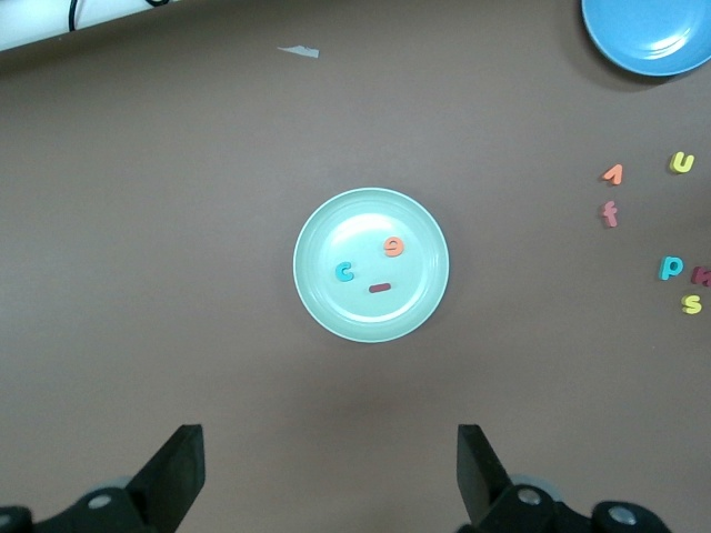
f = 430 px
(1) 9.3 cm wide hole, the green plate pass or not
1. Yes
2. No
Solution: 2
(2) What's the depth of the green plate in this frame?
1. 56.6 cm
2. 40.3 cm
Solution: 1
